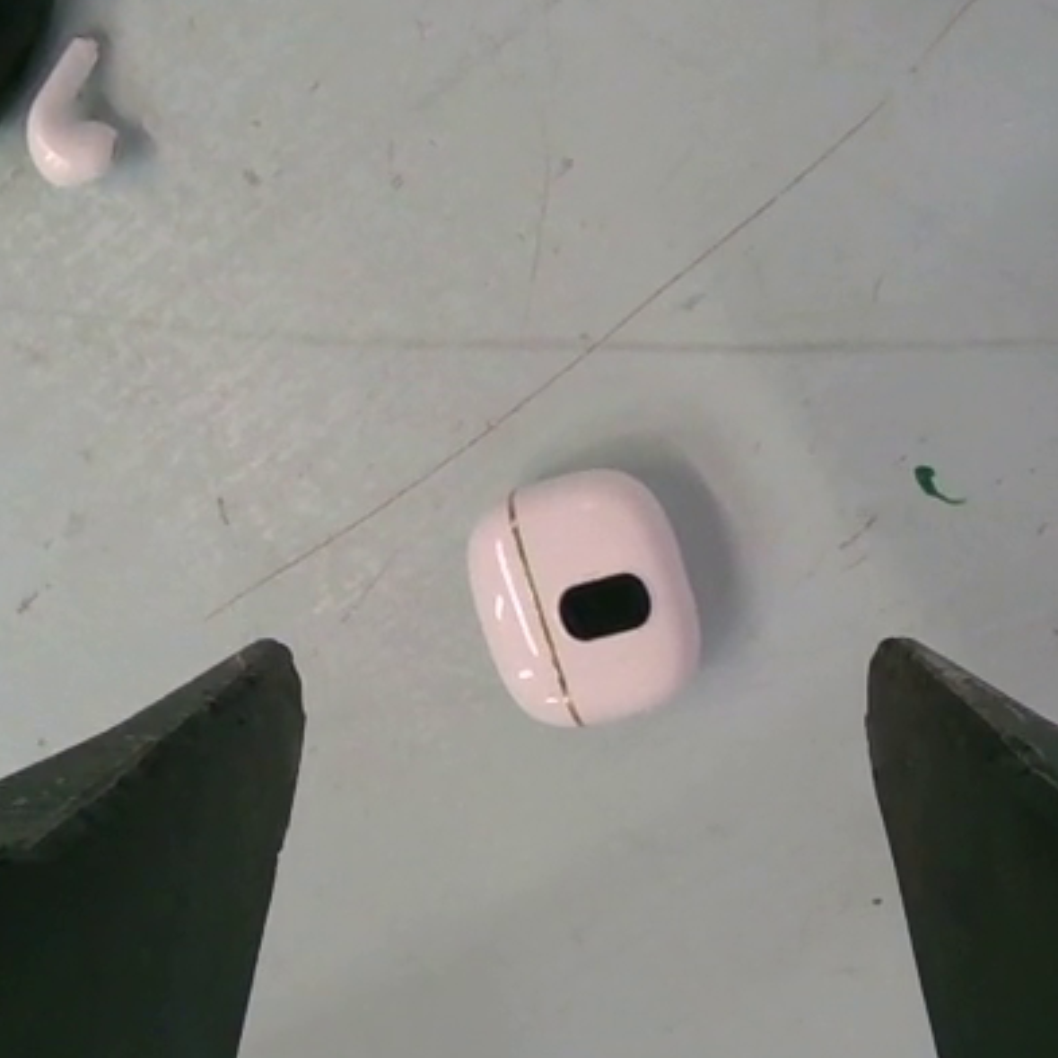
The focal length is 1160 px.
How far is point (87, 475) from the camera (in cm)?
27.5
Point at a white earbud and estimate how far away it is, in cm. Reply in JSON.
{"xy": [71, 144], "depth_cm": 24.7}
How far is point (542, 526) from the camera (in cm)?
24.0
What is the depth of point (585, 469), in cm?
24.7
